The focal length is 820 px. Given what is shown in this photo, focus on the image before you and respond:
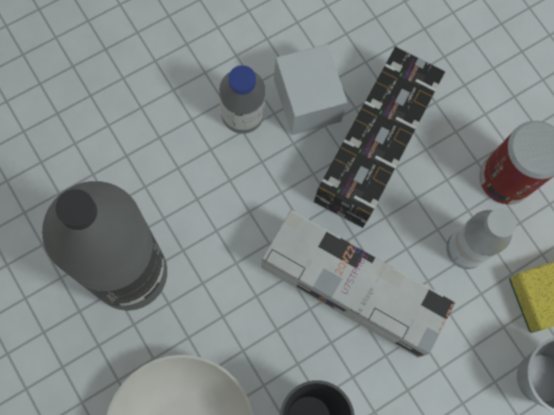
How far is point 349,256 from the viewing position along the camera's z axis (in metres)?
0.90

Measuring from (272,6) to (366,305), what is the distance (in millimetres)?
407

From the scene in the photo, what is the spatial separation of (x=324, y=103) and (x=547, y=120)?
0.29 metres

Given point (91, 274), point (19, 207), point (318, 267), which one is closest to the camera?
point (91, 274)

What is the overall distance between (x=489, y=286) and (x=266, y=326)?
10.44 inches

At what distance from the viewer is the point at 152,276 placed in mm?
850

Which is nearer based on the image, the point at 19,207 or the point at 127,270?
the point at 127,270

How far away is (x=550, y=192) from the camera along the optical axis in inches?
39.04

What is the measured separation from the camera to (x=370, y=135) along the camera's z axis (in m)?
0.93

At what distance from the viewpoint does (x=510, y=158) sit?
87.7cm

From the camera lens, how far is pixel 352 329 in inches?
37.15

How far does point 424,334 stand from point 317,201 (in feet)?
0.66

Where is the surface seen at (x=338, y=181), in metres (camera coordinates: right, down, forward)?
(0.069, -0.029, 0.919)

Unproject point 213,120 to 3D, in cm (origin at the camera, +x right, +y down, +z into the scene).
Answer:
(-7.8, -10.6, 99.9)

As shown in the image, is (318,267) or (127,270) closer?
(127,270)

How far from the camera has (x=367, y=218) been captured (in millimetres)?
925

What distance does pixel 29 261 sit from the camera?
3.116 ft
